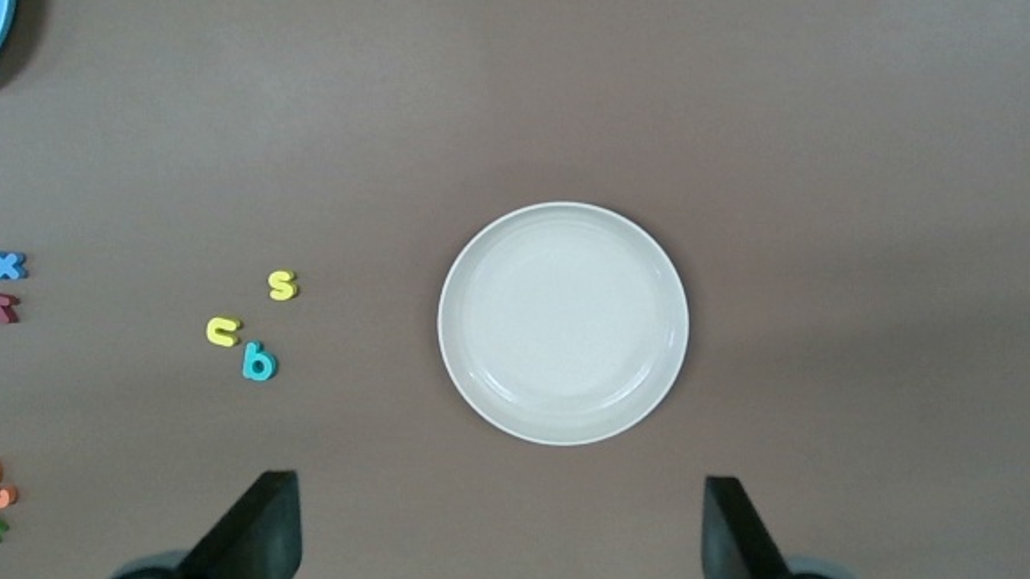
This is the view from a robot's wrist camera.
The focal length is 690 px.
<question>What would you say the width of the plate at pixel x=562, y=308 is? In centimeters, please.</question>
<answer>19.9 centimeters</answer>
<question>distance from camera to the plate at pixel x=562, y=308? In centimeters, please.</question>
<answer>56.4 centimeters</answer>
